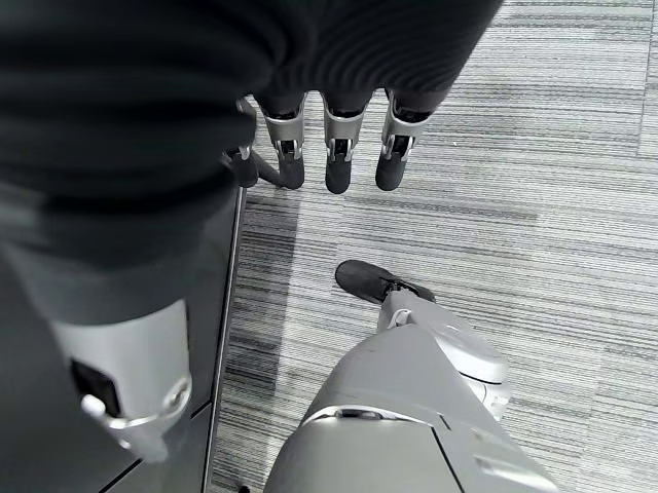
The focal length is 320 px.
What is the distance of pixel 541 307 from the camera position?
544 millimetres

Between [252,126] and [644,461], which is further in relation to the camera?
[644,461]

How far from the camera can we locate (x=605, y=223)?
52.1 cm

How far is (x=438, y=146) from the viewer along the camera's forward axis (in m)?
0.577

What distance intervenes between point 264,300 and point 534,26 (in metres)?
0.672

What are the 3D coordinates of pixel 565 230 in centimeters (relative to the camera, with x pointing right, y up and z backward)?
(41.1, 5.2, -53.4)

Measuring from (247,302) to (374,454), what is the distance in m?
0.598

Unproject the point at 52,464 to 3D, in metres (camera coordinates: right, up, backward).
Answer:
(-0.204, -0.159, -0.253)

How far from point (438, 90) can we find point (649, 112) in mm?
666

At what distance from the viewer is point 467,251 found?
1.864ft

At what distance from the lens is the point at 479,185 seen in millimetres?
562

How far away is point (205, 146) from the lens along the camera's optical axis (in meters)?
0.059

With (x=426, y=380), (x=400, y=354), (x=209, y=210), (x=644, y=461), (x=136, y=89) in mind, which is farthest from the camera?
(x=644, y=461)

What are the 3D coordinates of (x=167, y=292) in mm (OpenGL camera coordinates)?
(-30, -6, -66)

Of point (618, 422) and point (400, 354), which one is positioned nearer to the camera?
point (400, 354)

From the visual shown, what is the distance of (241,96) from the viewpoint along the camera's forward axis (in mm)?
62

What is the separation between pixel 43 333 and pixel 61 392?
5.4 cm

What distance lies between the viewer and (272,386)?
2.138 ft

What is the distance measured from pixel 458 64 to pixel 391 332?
0.171 m

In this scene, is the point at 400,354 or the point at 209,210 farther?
the point at 400,354

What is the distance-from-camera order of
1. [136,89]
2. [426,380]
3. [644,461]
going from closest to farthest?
1. [136,89]
2. [426,380]
3. [644,461]

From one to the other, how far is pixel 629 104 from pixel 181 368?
2.414 feet

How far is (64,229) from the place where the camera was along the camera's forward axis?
49mm
